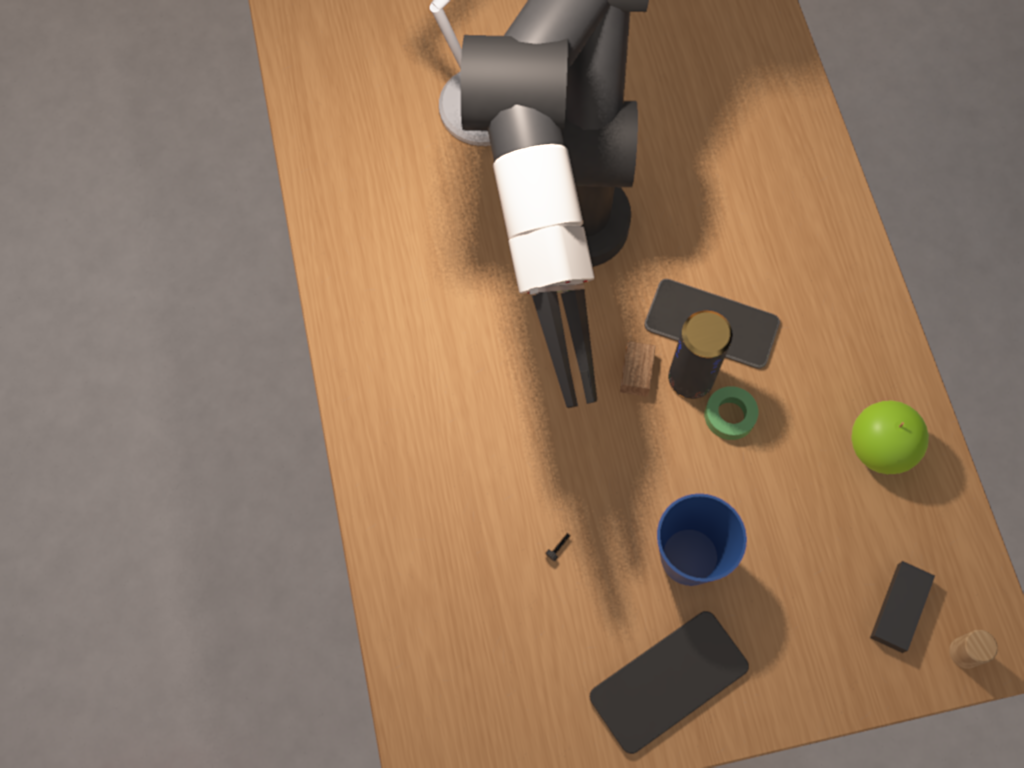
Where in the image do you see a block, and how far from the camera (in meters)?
(902,607), 1.228 meters

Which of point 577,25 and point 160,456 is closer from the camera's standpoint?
point 577,25

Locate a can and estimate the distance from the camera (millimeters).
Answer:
(699,354), 1212 millimeters

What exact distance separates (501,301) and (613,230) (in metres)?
0.16

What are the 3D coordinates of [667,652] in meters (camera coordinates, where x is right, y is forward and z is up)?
(0.163, 1.224, -0.281)

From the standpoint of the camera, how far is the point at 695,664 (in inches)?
48.01

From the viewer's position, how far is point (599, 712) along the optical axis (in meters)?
1.20

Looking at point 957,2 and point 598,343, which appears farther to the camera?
point 957,2

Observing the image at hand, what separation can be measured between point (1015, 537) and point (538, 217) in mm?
1546

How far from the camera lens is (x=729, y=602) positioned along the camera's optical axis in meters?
1.25

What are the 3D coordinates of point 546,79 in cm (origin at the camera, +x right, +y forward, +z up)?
(3.2, 108.4, 28.2)

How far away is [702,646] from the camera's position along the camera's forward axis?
1226 mm

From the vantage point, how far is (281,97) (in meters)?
1.48

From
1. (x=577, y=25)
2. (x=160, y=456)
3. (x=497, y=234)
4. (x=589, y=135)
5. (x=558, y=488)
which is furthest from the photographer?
(x=160, y=456)

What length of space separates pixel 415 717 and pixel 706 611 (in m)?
0.33

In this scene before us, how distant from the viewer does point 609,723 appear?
119.9 cm

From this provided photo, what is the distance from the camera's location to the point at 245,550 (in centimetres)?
223.9

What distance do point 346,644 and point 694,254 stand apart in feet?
3.72

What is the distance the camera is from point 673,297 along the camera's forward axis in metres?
1.37
